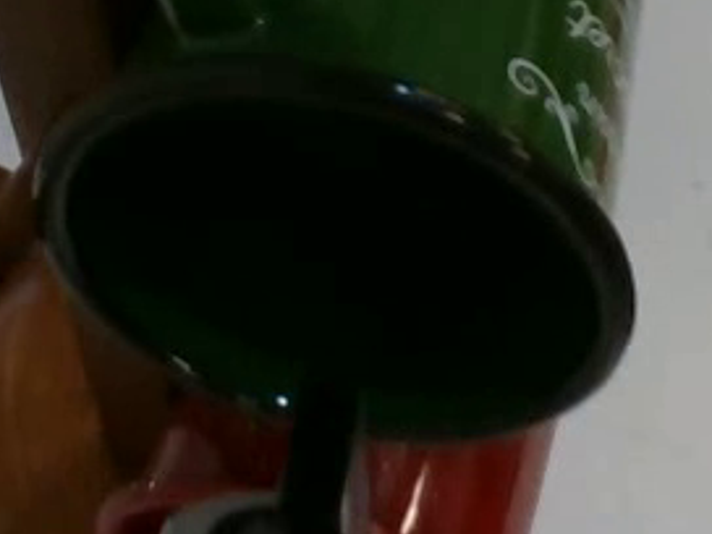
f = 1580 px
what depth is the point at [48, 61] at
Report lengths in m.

Close to 0.248 m.

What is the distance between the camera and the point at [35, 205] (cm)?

Around 24.2 cm.

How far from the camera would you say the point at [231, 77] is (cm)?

Around 20.9 cm.

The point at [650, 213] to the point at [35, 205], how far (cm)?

Looks like 30.0 cm.

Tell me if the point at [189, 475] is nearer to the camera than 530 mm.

Yes

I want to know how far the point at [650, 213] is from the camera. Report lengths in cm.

Roughly 50.6 cm from the viewpoint.

